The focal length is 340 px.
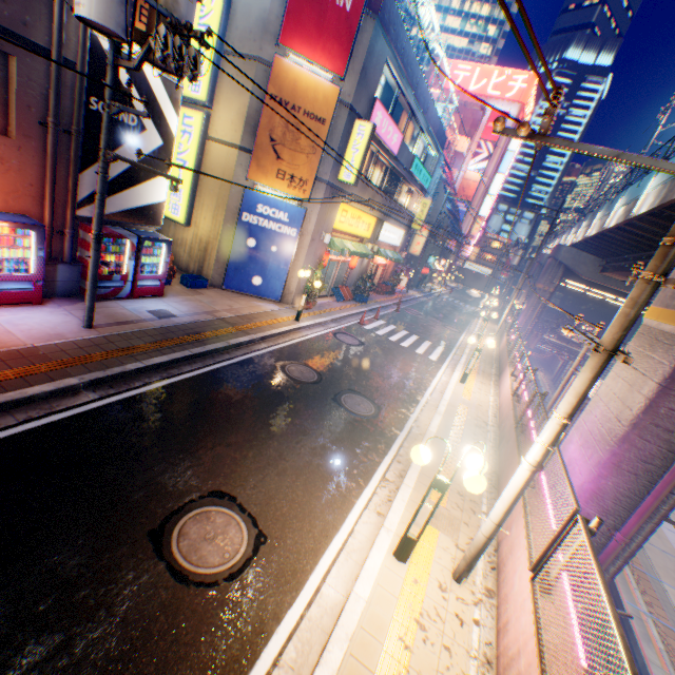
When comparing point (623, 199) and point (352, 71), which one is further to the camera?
point (623, 199)

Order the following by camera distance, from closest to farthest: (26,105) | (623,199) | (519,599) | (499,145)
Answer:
(519,599)
(26,105)
(623,199)
(499,145)

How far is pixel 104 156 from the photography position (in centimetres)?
723

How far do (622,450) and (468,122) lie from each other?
2425 inches

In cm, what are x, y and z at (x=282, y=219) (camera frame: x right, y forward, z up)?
(-238, 1453, 506)

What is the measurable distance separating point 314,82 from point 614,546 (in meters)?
16.8

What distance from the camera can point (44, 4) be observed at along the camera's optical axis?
23.7 feet

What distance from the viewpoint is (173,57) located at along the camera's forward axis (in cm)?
601

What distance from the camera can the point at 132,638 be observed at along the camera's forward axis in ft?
11.9

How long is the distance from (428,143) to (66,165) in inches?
878

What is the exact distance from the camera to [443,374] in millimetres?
15047

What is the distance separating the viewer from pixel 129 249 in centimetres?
1020

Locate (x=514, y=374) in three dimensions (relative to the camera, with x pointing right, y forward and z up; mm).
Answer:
(6927, 13234, -1468)

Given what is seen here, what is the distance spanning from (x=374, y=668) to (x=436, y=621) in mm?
1176

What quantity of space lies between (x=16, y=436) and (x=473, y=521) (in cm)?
819

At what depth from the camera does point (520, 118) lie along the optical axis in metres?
54.8

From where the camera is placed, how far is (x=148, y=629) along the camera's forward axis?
3736 millimetres

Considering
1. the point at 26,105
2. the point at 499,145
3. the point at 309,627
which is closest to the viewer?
the point at 309,627

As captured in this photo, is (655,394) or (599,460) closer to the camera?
(655,394)

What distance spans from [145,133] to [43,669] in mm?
11615

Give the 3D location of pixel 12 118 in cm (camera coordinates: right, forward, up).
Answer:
(-740, 768, 498)

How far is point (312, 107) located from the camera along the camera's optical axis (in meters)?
13.2
